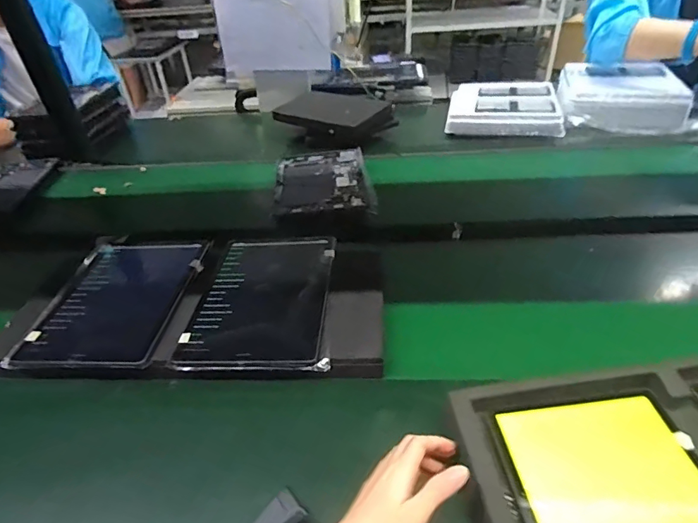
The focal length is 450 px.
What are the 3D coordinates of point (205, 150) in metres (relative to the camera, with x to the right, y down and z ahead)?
(-0.536, -0.407, 1.743)

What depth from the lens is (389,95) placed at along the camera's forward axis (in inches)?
53.37

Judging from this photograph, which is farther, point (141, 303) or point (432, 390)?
point (141, 303)

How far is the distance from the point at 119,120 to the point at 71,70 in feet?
0.932

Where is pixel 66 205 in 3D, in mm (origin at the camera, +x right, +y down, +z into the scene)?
(-620, -118, 1006)

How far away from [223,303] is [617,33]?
1.023m

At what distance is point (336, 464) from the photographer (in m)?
0.514

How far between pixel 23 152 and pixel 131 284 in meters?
0.762

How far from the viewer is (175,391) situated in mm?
513

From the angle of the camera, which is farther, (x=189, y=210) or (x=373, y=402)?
(x=189, y=210)

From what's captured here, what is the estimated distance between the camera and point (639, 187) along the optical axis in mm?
1032

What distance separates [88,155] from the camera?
1.144m

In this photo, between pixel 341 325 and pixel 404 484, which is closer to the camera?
pixel 404 484

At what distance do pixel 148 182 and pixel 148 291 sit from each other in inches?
19.97

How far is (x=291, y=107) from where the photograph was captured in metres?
1.181

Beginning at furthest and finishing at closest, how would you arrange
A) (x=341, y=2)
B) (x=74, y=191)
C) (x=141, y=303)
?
1. (x=341, y=2)
2. (x=74, y=191)
3. (x=141, y=303)

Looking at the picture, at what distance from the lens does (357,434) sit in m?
0.519

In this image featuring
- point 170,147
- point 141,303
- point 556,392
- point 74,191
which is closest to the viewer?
point 556,392

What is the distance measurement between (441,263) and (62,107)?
2.968 feet

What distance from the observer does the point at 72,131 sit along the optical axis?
108.4cm

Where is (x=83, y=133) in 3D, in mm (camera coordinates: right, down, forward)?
(-625, -295, 1099)

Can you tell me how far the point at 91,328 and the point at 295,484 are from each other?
0.321 metres

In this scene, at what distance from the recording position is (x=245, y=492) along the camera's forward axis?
19.79 inches
